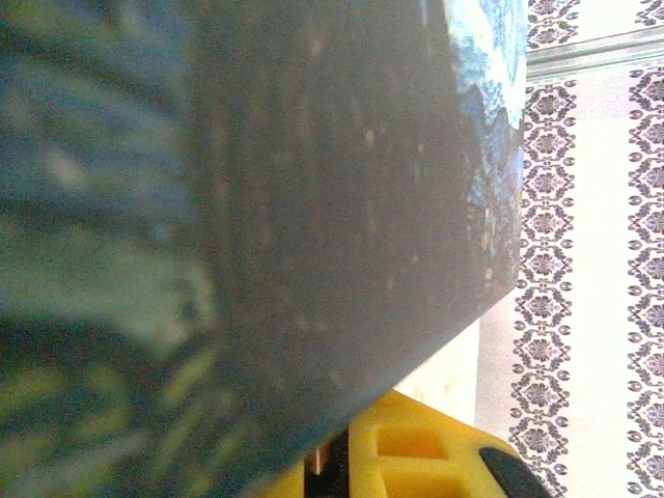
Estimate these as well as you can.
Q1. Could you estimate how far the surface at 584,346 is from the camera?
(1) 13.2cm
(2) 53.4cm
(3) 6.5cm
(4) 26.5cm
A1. (2)

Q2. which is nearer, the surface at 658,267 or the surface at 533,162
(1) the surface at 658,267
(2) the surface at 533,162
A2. (1)

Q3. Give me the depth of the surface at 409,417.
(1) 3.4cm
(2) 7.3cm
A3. (2)

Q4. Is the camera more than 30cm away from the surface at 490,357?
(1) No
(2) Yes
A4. (2)

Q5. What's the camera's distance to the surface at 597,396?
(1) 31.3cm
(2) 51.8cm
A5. (2)

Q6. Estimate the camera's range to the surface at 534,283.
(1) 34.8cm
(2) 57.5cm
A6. (2)

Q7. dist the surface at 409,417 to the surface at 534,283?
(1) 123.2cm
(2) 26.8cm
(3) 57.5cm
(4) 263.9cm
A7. (3)

